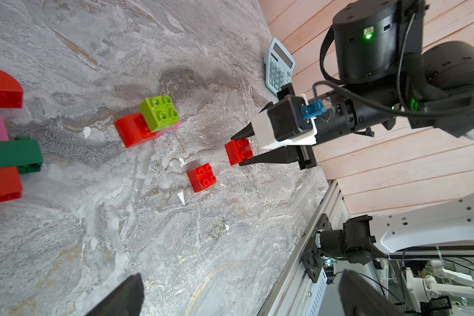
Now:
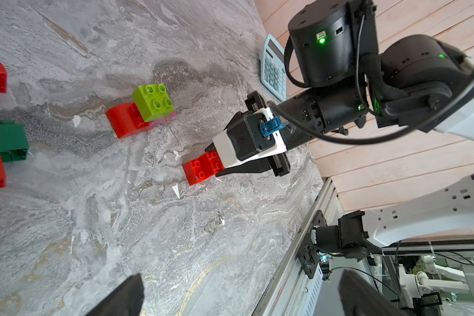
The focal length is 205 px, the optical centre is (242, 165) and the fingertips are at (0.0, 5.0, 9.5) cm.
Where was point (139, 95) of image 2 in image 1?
[146, 107]
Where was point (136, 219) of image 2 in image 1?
[143, 226]
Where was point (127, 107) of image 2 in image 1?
[135, 117]
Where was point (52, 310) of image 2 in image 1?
[64, 314]
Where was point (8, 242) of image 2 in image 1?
[24, 250]
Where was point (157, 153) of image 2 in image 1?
[163, 161]
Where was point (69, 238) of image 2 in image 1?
[80, 245]
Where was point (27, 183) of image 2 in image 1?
[42, 193]
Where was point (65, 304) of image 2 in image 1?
[76, 309]
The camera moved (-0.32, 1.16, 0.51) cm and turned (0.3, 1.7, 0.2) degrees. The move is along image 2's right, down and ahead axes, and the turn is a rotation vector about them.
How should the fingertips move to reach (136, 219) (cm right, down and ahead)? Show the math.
In image 1: (143, 226)
Lens distortion: small
With the camera's turn undone = (143, 226) rotated by (-0.3, -1.7, -0.2) degrees = (135, 228)
Parallax in y = 228 - 219 = 9 px, too small to triangulate
Depth by eye: about 23.2 cm
Right of the camera: about -12.0 cm
Down from the camera: about 5.8 cm
Offset = (right, down, depth) - fingertips = (-12.0, 5.8, 23.2) - (0.0, 5.0, 9.5) = (-12.0, 0.8, 13.7) cm
If I closed now, would that point be between the fingertips? no
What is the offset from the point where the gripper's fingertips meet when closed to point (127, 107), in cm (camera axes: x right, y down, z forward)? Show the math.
In image 1: (135, 117)
Lens distortion: small
With the camera's turn undone = (135, 117) rotated by (-0.3, -1.7, -0.2) degrees = (127, 118)
Parallax in y = 118 - 107 = 11 px
Pixels from centre = 118 - 165 = -47 px
Depth = (focal length * move down - pixels from centre * move ahead) / parallax = (205 * 1.16 - (-47) * 0.51) / 11 = (237.8 - (-23.97)) / 11 = 261.77 / 11 = 23.8 cm
Right of the camera: about -13.3 cm
Down from the camera: about -6.3 cm
Offset = (right, down, depth) - fingertips = (-13.3, -6.3, 23.8) - (0.0, 5.0, 9.5) = (-13.3, -11.3, 14.3) cm
If I closed now, would that point be between the fingertips? no
